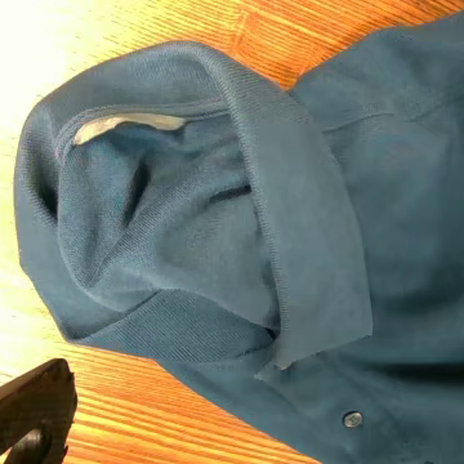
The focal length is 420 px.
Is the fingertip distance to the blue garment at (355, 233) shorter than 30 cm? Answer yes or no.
Yes
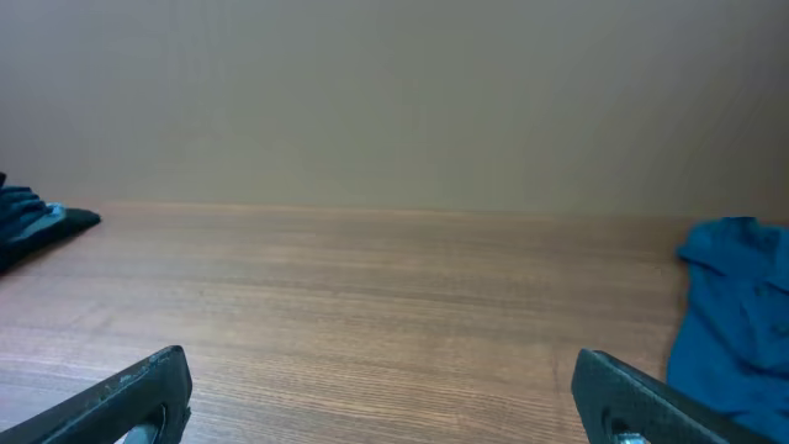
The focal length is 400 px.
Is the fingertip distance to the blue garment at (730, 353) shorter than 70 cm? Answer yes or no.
Yes
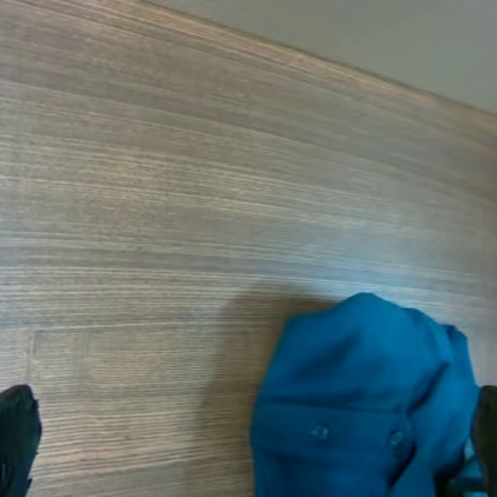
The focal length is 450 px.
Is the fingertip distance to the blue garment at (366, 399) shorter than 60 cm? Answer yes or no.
Yes
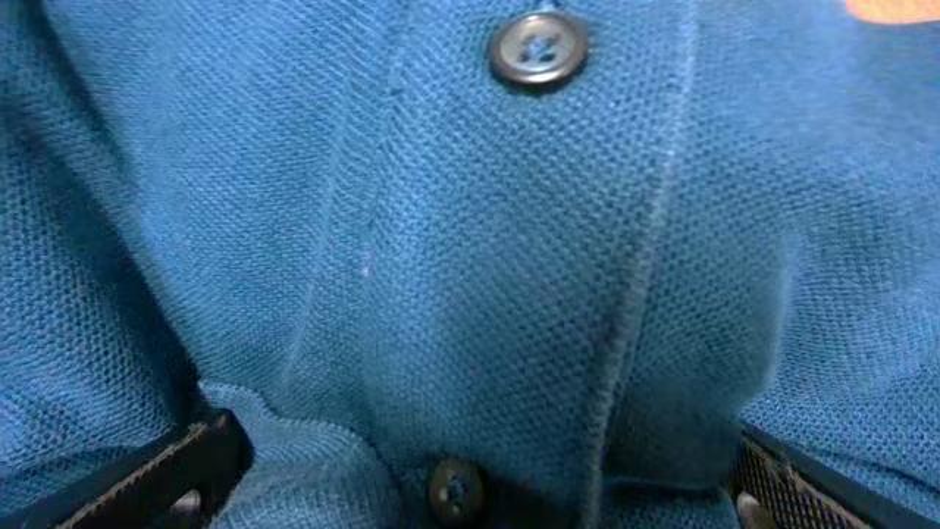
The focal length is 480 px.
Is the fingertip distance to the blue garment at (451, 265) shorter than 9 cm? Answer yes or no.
Yes
